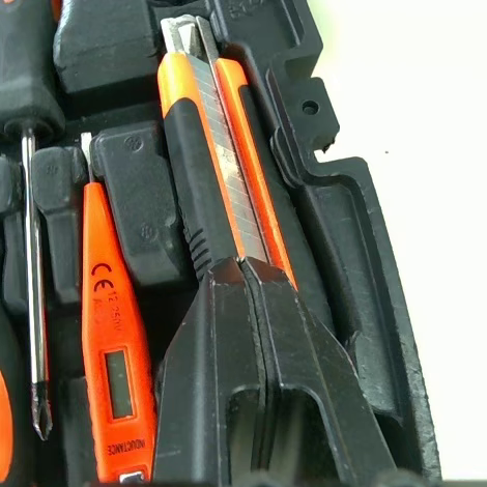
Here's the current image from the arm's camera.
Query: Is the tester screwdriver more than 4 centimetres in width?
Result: nope
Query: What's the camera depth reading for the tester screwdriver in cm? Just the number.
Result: 10.9
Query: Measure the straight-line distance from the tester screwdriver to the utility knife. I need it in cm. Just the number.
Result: 5.8
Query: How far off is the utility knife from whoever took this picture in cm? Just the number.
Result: 11.5
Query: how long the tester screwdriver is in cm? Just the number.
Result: 8.2
